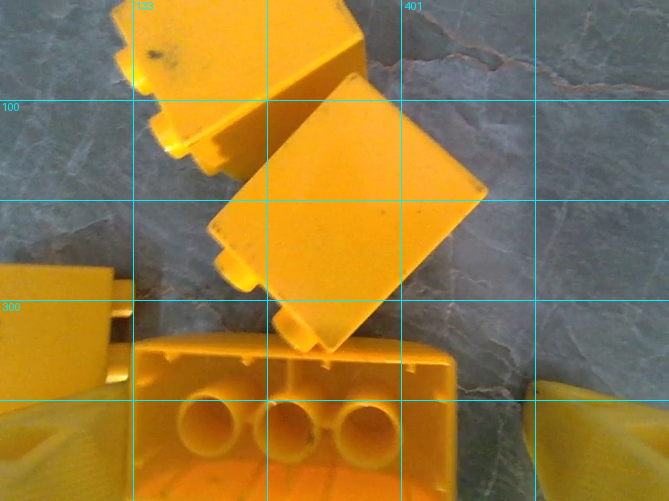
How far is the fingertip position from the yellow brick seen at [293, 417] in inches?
0.5 inches

